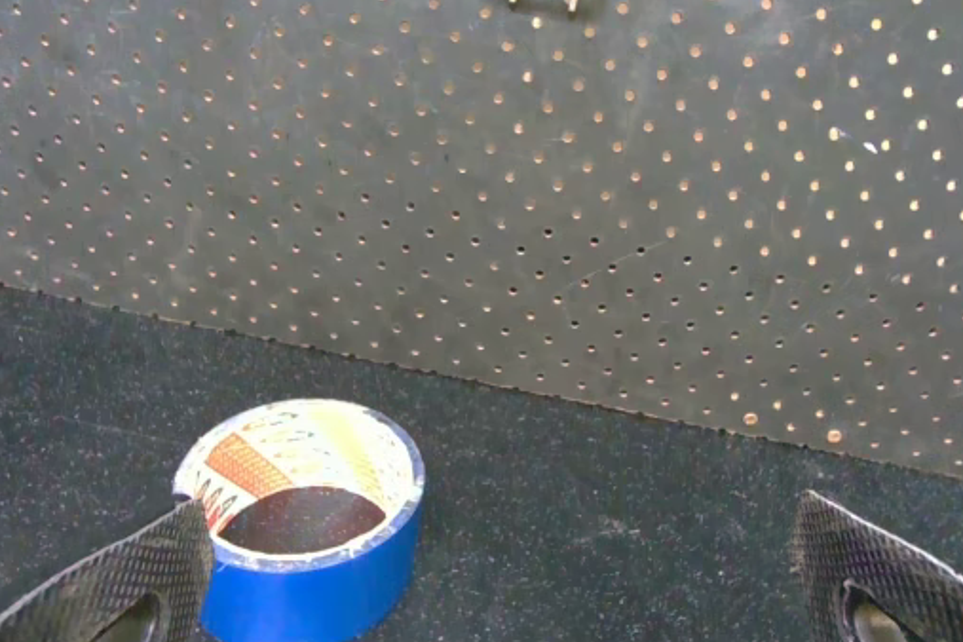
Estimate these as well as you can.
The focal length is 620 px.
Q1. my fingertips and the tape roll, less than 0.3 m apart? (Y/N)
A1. Y

